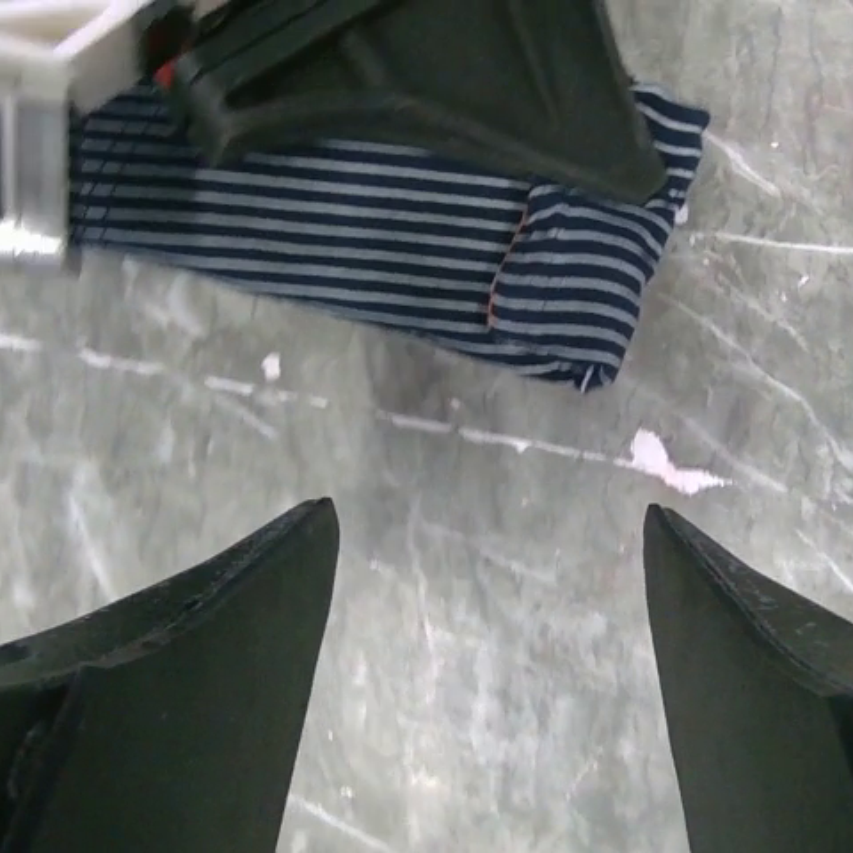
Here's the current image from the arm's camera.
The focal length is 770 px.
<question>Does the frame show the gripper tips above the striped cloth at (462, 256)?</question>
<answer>No.</answer>
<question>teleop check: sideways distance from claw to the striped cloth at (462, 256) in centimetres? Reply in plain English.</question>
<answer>Centering the tool tip on the striped cloth at (462, 256) calls for a sideways translation of 1.3 centimetres to the left.</answer>
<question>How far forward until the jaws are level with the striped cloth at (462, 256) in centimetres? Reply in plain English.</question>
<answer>The fingertips would draw level with the striped cloth at (462, 256) after a forward move of 11.0 centimetres.</answer>
